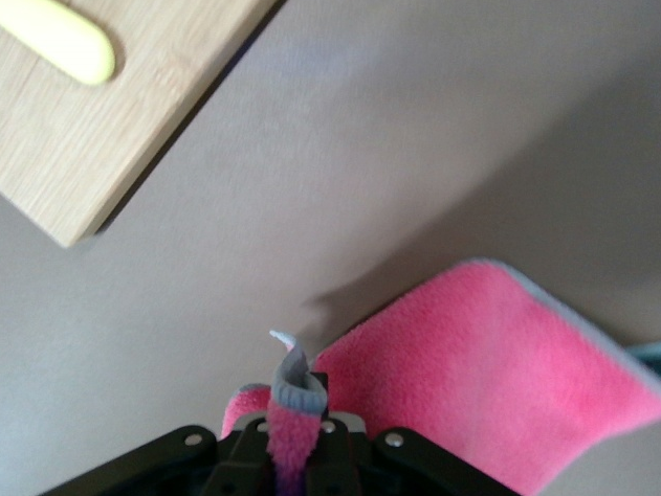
- Report the depth value at the board at column 96, row 116. Give it in inches. Format: JSON
- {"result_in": 6.9}
- In terms of distance to the camera, which is greater: pixel column 92, row 355 or the yellow utensil at column 60, row 40? Format: JSON
- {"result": "pixel column 92, row 355"}
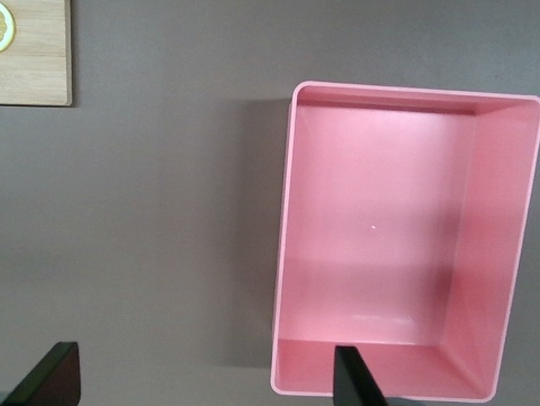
- Report the depth value at the bin at column 511, row 261. Give it in inches. Format: JSON
- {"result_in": 18.3}
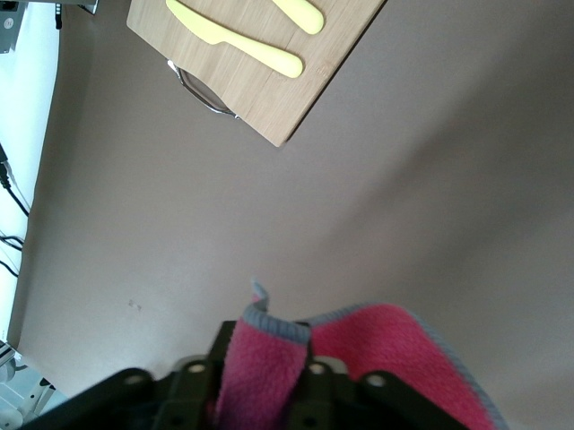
- Report the depth value at pixel column 402, row 74. Give it in inches. Format: JSON
- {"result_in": 13.7}
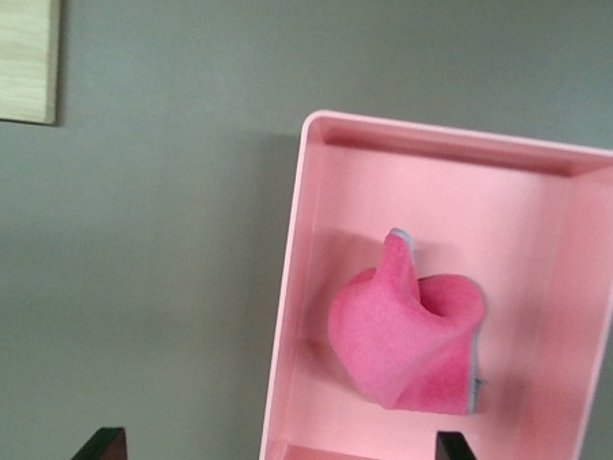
- Report the depth value at pixel column 167, row 432. Give it in inches. Format: JSON
- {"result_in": 20.6}
